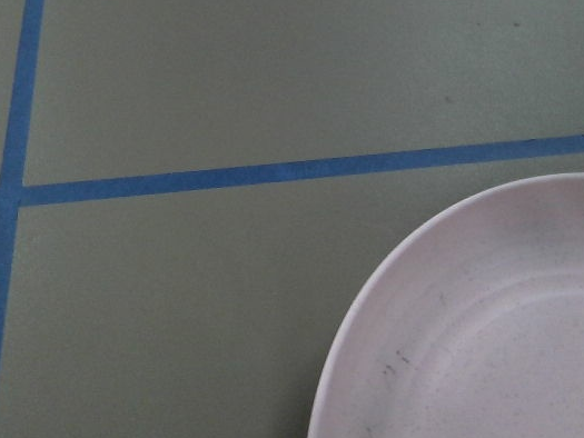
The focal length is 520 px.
Judging by eye, pixel (39, 45) is 0.260 metres from the camera.
The 3D distance between pixel (144, 159) and pixel (293, 59) comes to 0.092 metres.
In this image, the depth of pixel (87, 417) is roughly 0.182 metres.
Pixel (323, 119) appears at a camera distance of 0.247 metres.
From where the picture was taken, pixel (144, 159) is about 0.232 metres away.
